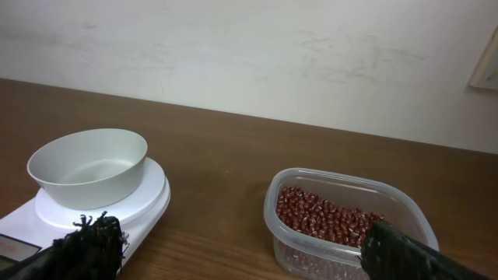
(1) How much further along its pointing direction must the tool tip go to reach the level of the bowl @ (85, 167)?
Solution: approximately 21.5 cm
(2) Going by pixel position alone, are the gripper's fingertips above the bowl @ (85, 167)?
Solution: no
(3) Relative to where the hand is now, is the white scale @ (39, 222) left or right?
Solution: left
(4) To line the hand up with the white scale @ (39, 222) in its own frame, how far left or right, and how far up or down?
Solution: left: 22.9 cm / down: 12.6 cm
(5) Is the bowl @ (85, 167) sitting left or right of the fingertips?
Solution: left
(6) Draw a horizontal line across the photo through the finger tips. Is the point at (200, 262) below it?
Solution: yes
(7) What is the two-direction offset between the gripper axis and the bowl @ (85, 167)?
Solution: left: 21.6 cm / down: 10.1 cm
